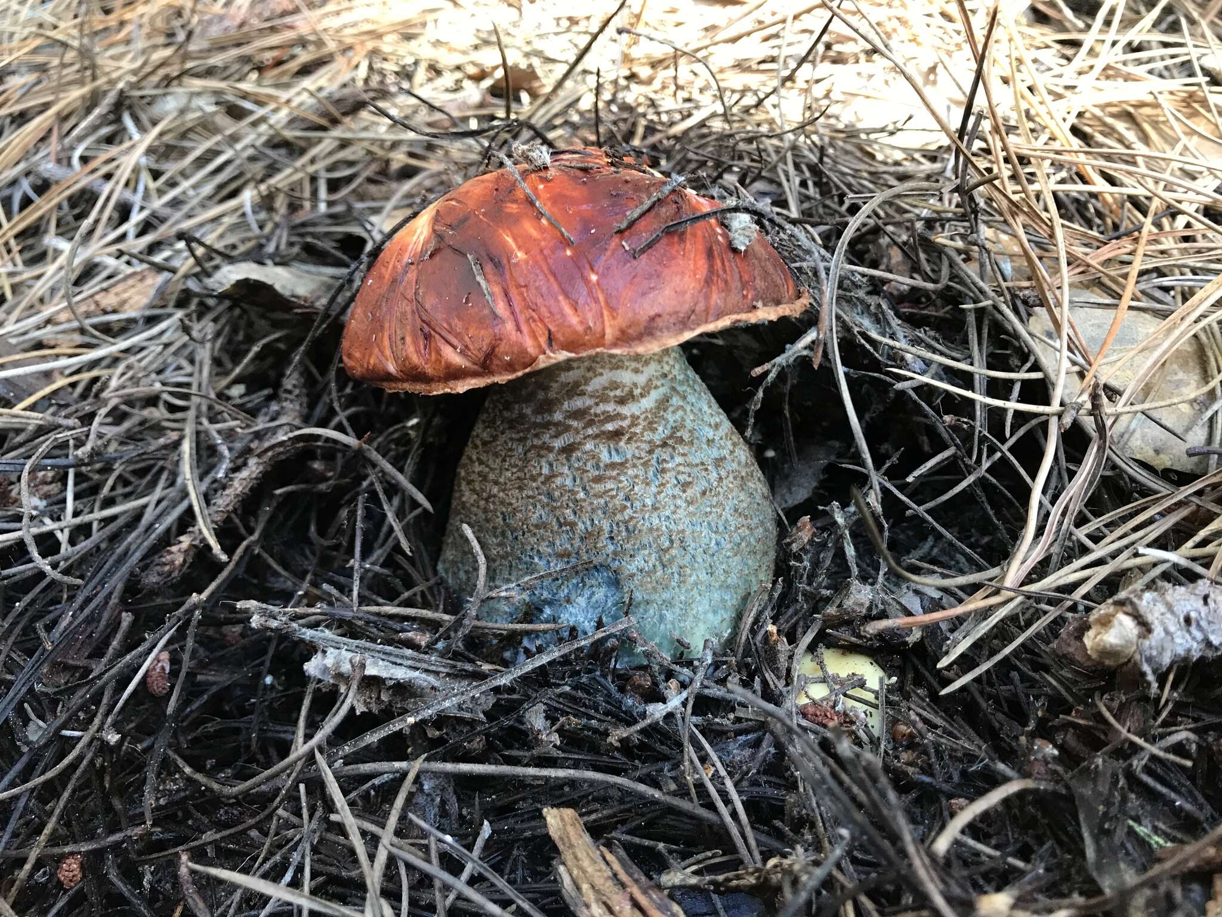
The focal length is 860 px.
At its longest, the red-brown mushroom cap at 549,282 measures roughly 7 cm.
Looking at the dark twig on cap at 697,219 and the thick mushroom stem at 613,501, the camera sits closer to the dark twig on cap.
The real-world length of the dark twig on cap at 697,219 comes to approximately 2 cm.
For the thick mushroom stem at 613,501, the width is 6 cm.
To grasp the mushroom at 584,391, the gripper must open about 9 cm.
